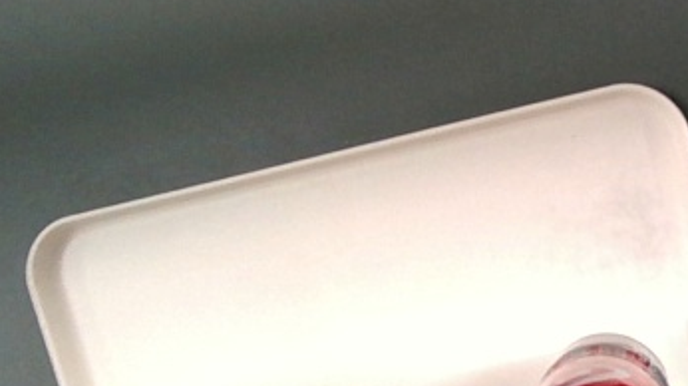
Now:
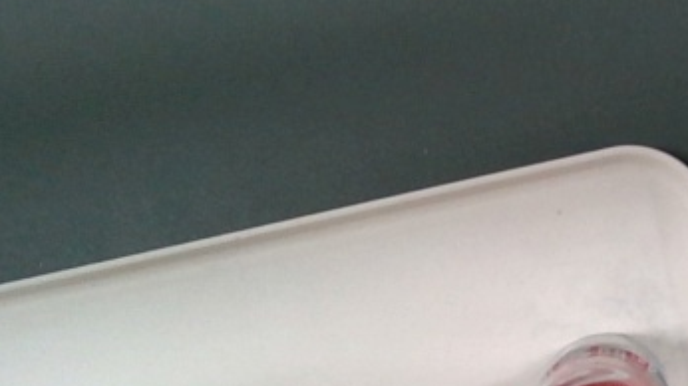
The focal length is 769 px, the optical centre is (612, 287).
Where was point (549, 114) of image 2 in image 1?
[565, 63]
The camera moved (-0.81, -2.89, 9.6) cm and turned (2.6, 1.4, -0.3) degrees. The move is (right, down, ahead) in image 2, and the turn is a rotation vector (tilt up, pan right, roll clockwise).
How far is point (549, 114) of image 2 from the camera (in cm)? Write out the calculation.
Match in image 1: (565, 63)
Lens distortion: small
With the camera's turn undone = (565, 63) rotated by (-2.6, -1.4, 0.3) degrees = (548, 100)
Shift in y = 100 − 114 = -14 px
Pixels from centre = 100 − 287 = -187 px
Depth = (focal length × move down − pixels from centre × move ahead) ÷ shift = (769 × (-2.89) − (-187) × 9.6) ÷ (-14) = (-2222.41 − (-1795.2)) ÷ (-14) = -427.21 ÷ (-14) = 30.5 cm
